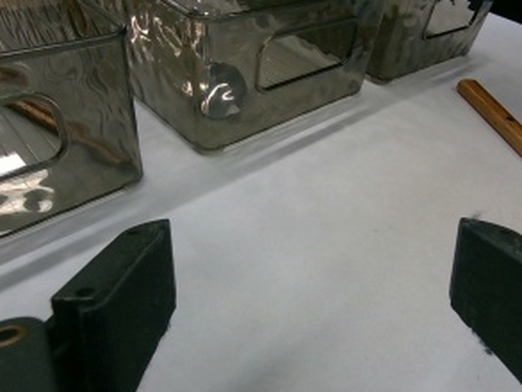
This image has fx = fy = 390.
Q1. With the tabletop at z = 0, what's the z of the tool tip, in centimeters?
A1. about 5.6 cm

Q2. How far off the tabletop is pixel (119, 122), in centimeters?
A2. about 3.9 cm

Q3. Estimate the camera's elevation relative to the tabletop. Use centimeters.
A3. about 14.1 cm

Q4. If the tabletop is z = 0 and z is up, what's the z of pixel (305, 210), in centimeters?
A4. about 0.0 cm

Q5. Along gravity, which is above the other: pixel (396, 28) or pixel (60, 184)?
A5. pixel (396, 28)

